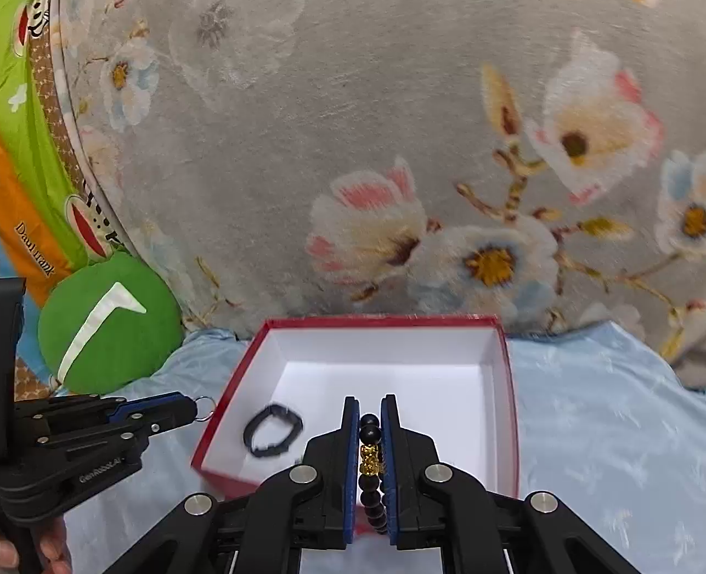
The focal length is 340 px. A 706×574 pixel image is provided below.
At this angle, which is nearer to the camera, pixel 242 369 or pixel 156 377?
pixel 242 369

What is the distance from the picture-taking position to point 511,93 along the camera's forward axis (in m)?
0.29

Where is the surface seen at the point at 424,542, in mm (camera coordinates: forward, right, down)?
(58, 15, 56)

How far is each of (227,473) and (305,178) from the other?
1.248 ft

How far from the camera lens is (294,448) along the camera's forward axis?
39.3 centimetres

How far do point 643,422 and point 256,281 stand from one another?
2.102ft

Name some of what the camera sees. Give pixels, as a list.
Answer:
- black bead bracelet (370,460)

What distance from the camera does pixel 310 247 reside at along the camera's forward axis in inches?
19.37

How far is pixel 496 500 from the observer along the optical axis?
62 millimetres

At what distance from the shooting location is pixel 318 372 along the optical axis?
1.639 ft

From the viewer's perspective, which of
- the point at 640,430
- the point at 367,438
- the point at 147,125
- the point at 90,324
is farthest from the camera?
the point at 90,324

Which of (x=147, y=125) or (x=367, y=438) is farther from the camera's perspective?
(x=147, y=125)

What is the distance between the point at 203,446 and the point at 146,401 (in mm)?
182

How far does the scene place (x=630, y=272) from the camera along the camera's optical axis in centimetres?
34.9

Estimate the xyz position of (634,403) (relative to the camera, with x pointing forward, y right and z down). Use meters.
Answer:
(0.322, 0.382, 0.147)

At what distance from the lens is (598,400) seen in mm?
347

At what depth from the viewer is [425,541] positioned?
57 millimetres

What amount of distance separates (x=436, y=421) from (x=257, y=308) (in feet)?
1.25
